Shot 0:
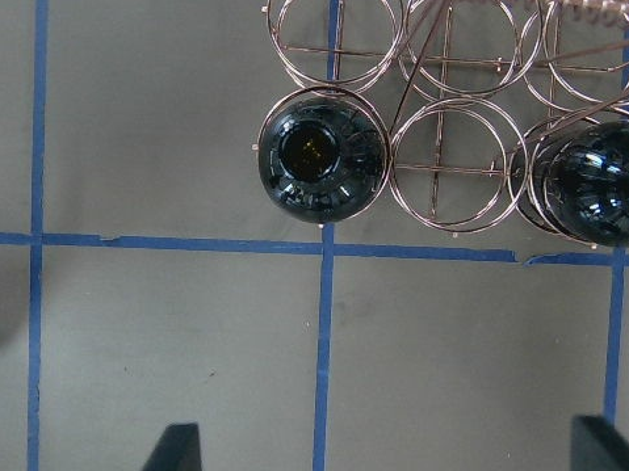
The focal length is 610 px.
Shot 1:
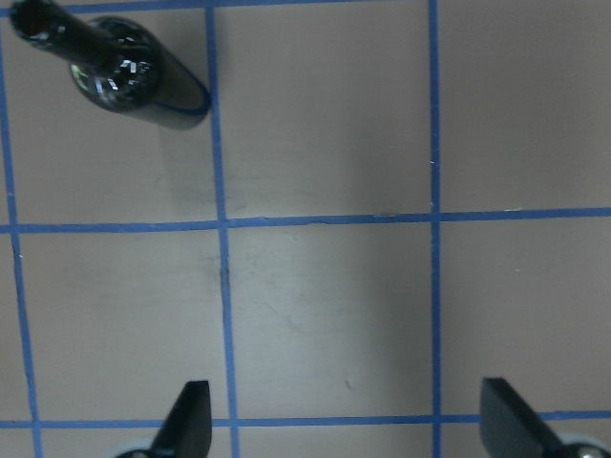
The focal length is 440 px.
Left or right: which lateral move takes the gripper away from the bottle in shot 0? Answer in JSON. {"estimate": "left"}
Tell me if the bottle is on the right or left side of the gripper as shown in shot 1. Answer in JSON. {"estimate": "left"}
